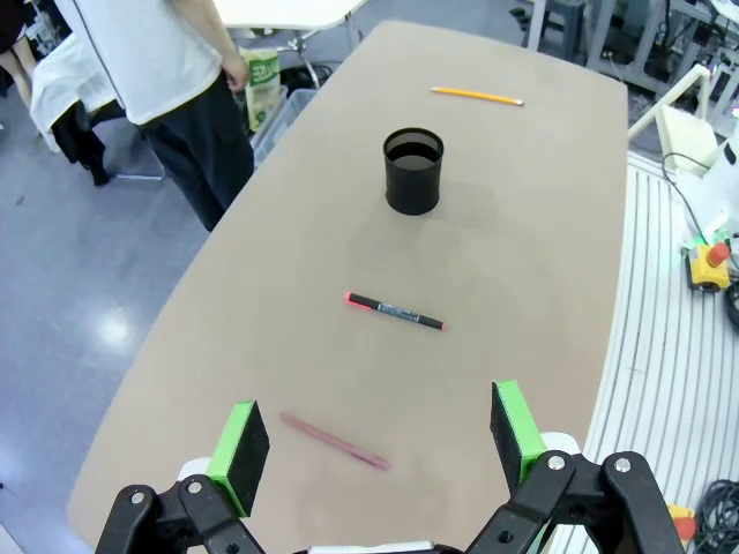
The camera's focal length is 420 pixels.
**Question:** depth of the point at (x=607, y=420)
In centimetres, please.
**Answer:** 57.9 cm

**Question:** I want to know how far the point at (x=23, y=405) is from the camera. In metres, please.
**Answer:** 1.472 m

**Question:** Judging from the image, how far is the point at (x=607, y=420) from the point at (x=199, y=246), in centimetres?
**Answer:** 170.7 cm

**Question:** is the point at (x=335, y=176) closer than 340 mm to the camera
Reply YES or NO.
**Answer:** NO

